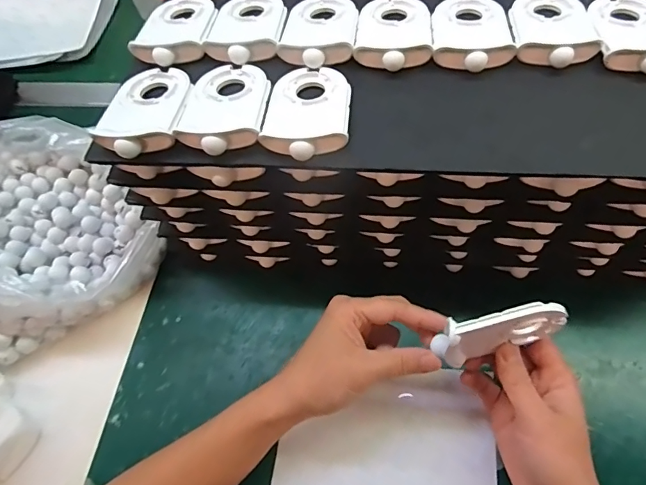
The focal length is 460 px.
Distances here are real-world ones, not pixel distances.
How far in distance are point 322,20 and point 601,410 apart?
390mm

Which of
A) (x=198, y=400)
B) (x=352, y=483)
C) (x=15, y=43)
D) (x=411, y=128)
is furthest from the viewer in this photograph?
(x=15, y=43)

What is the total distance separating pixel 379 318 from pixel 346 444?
0.127 m

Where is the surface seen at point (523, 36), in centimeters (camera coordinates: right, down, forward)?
(15.1, -15.5, 32.9)

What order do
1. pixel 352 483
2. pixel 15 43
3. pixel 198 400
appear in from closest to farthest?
pixel 352 483 → pixel 198 400 → pixel 15 43

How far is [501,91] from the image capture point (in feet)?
1.045

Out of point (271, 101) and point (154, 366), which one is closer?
point (271, 101)

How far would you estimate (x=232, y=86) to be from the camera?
1.154ft

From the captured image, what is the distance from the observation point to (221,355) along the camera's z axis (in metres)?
0.424

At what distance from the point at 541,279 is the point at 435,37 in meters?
0.231

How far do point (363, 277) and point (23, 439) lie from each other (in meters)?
0.311

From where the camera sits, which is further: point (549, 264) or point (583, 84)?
point (549, 264)

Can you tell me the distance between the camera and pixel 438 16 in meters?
0.354

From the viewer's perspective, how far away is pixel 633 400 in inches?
13.83

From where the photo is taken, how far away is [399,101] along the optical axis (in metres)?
0.321

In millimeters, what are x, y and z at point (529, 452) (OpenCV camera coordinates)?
(139, 140, 292)

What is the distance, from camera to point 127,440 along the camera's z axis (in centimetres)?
40.1

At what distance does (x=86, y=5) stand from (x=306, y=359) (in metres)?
0.652

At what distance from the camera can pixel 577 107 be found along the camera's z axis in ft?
0.999

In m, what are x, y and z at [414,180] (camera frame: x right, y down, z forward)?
(0.066, -0.044, 0.318)

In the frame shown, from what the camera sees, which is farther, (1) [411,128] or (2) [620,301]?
(2) [620,301]

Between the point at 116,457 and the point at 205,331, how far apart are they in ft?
0.394

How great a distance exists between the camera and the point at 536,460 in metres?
0.287
